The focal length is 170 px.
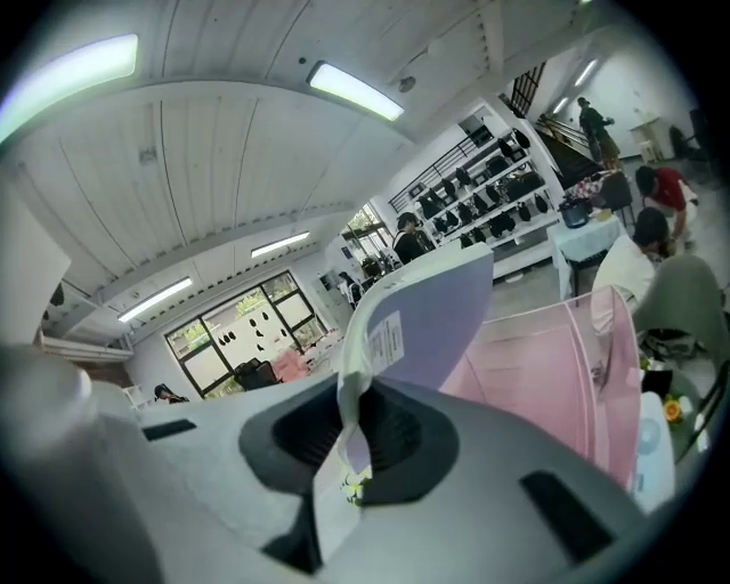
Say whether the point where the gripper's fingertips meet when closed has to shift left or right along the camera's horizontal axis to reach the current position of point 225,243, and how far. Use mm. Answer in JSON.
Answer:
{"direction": "left", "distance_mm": 1813}

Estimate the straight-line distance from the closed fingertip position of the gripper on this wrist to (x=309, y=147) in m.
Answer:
2.31

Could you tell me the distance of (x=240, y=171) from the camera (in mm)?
1361

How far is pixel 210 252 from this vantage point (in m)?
2.24

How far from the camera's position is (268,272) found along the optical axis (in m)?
4.24

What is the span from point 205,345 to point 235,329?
31.23 inches

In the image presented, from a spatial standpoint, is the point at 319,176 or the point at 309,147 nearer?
the point at 309,147

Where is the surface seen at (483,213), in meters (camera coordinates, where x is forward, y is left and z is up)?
(1.934, -1.730, 1.071)

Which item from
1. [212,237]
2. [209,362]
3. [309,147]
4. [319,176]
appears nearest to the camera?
[309,147]

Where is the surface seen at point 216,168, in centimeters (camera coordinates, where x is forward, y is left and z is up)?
(113.0, 132.0, 116.2)

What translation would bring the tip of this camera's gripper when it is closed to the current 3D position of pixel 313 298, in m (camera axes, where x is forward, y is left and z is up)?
(4.408, 1.164, -0.119)

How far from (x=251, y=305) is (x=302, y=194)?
293.7 centimetres

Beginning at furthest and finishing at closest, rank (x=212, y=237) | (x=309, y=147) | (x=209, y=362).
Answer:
(x=209, y=362)
(x=212, y=237)
(x=309, y=147)

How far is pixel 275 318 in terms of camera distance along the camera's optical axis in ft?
13.51

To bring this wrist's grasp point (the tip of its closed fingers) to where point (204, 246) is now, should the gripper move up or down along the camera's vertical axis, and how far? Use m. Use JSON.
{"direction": "up", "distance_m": 0.643}

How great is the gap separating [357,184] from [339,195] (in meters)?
0.41

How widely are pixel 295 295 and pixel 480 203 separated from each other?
14.622ft

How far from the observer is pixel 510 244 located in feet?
6.19

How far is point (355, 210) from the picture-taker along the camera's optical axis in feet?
11.84

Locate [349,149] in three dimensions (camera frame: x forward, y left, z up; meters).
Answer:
(1.934, 0.098, 1.913)

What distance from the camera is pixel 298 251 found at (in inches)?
179.51

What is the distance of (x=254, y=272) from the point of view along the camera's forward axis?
12.579 feet

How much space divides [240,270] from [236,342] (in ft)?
5.54

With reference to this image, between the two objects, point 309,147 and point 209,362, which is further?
point 209,362

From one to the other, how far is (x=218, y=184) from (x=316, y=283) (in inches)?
134.10

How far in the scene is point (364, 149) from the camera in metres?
2.06

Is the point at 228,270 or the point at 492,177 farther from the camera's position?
the point at 228,270
